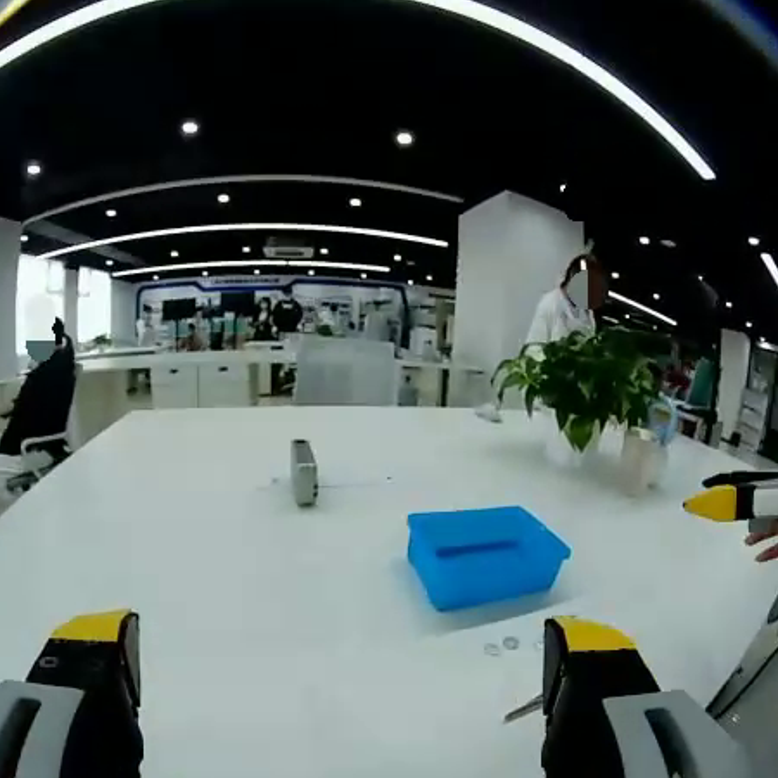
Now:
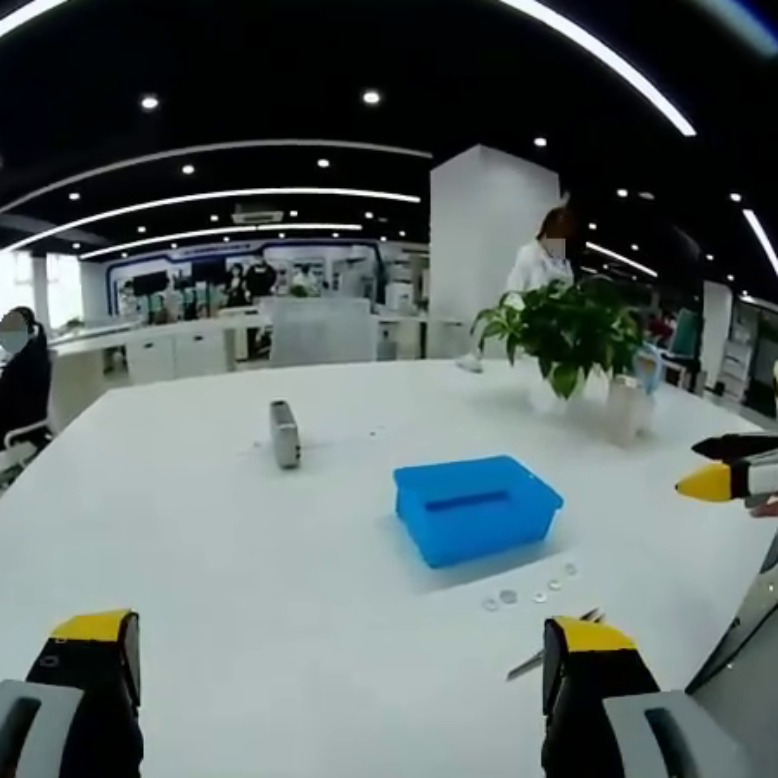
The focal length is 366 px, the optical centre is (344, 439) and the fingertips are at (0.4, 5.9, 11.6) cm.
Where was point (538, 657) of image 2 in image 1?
[536, 700]
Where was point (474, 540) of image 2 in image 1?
[482, 586]
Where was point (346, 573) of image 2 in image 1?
[355, 610]
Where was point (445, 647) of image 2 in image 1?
[446, 686]
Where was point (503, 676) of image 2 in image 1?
[502, 718]
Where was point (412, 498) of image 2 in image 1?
[424, 543]
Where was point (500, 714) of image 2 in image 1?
[499, 752]
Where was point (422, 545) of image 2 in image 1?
[431, 589]
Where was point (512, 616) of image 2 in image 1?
[514, 661]
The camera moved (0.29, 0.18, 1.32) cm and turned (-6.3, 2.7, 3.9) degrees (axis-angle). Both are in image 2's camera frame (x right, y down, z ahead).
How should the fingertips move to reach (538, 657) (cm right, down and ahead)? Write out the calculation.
Same point in image 1: (536, 700)
Lens distortion: too large to triangulate
Depth ≈ 22.9 cm
Right of the camera ≈ 15.9 cm
Down from the camera ≈ 17.8 cm
Offset = (right, down, depth) − fingertips = (15.9, 17.8, 22.9) − (0.4, 5.9, 11.6) = (15.5, 11.9, 11.3) cm
Is that point where the fingertips would close? no
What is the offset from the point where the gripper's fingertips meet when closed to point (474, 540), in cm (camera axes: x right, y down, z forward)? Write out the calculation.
Same point in image 1: (482, 586)
Lens distortion: too large to triangulate
Depth ≈ 33.0 cm
Right of the camera ≈ 12.7 cm
Down from the camera ≈ 9.8 cm
Offset = (right, down, depth) − fingertips = (12.7, 9.8, 33.0) − (0.4, 5.9, 11.6) = (12.3, 3.9, 21.4) cm
Is that point where the fingertips would close? no
